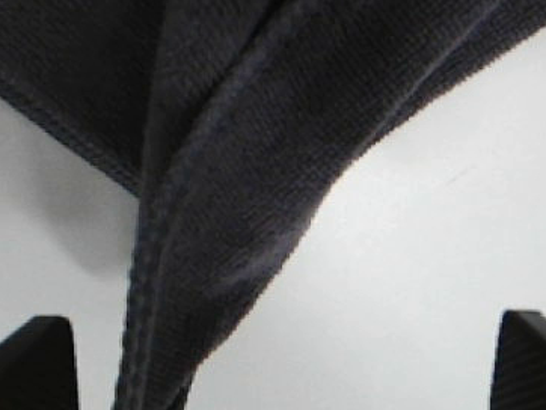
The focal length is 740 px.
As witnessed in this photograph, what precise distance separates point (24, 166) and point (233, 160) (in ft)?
0.15

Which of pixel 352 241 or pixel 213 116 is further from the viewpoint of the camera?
pixel 352 241

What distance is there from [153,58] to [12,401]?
0.07m

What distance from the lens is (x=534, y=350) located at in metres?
0.10

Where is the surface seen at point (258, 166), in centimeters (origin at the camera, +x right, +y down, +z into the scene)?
(-0.3, -0.7, 13.9)

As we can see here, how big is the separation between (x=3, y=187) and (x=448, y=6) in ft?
0.31

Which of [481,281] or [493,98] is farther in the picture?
[481,281]

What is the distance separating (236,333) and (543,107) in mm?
93

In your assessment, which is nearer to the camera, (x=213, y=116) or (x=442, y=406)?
(x=213, y=116)

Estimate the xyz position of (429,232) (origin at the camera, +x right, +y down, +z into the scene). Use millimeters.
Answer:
(39, 7, 185)

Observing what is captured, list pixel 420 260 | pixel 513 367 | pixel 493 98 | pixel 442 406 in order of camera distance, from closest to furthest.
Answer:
pixel 513 367, pixel 493 98, pixel 420 260, pixel 442 406

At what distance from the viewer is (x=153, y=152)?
0.13 m

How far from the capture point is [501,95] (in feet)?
0.55

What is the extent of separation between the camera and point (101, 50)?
138 mm

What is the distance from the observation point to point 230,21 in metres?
0.12

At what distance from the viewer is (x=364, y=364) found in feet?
0.68

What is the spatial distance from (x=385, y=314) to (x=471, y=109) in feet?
0.20

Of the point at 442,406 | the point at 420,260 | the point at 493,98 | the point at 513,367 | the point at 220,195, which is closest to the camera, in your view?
the point at 513,367

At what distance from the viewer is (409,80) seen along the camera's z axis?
0.14m

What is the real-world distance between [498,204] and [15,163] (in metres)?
0.11

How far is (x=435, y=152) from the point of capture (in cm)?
17.2

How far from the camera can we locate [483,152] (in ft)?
0.57

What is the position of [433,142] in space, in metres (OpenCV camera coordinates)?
(0.037, -0.014, 0.170)
